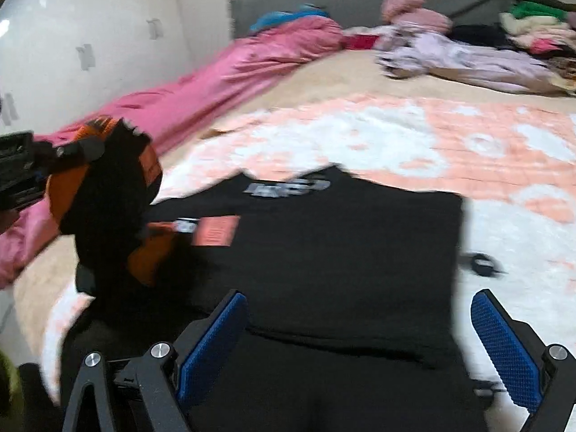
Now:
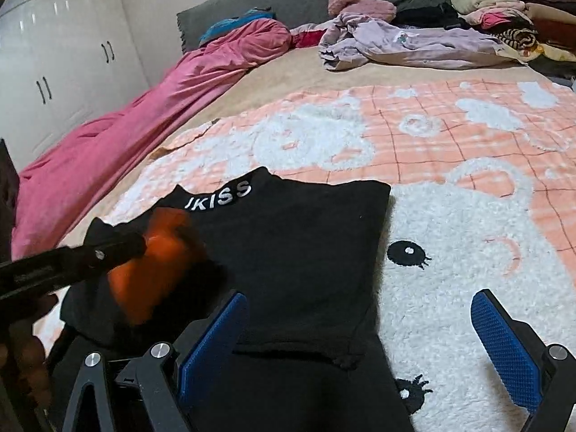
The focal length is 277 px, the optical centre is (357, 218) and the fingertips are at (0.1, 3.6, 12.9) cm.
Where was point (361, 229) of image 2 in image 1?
[442, 237]
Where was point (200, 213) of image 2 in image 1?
[268, 200]
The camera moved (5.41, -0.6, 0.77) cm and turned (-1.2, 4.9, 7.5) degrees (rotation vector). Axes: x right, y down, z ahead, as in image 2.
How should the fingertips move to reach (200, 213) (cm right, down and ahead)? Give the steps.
Match in image 1: (268, 200)
Lens distortion: too large to triangulate
Depth by eye ≈ 28.7 cm
Right of the camera ≈ -18.3 cm
Down from the camera ≈ -0.5 cm
From the fingertips = (right, down, depth) - fingertips = (-18.3, -0.5, 28.7) - (0.1, 3.6, 12.9) = (-18.4, -4.1, 15.8) cm
If I closed now, would that point be between the fingertips? no
